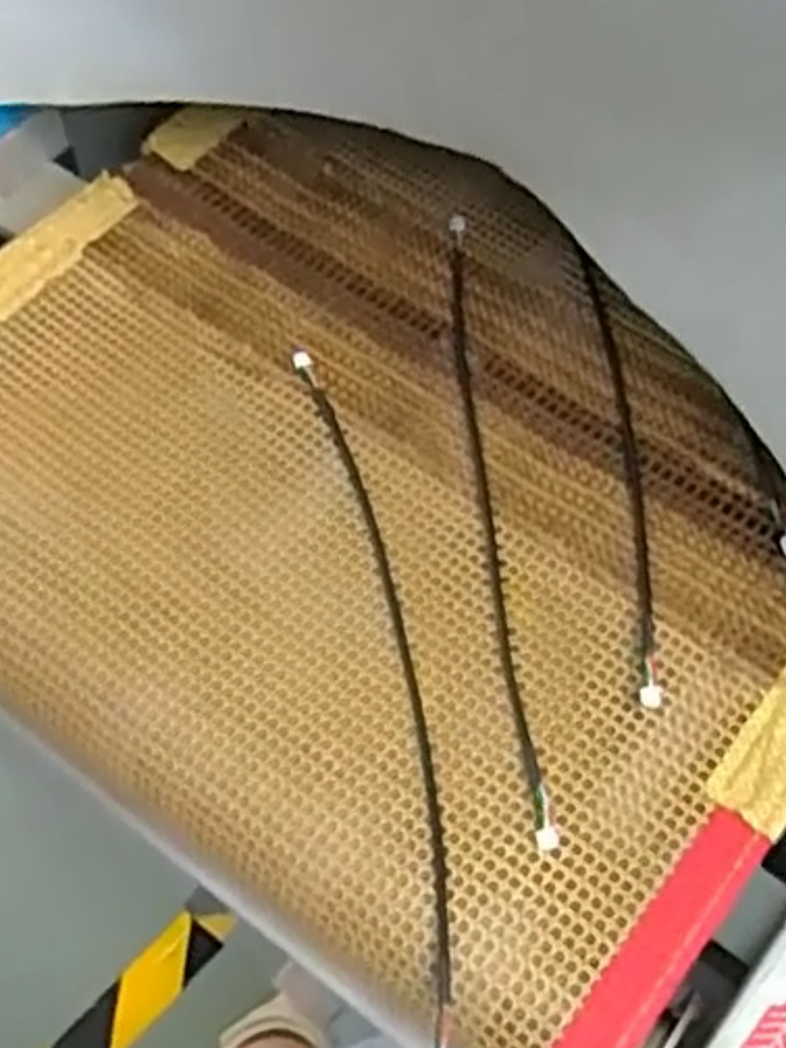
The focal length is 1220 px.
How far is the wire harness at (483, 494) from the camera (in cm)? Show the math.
Endpoints: (451, 217), (550, 855)
Real size ≈ 24.6 cm
Size in the image = √((550 - 451)² + (855 - 217)²) = 646 px
Distance = focal length · real size / size in the image = 1220 · 24.6 / 646 = 46.5 cm
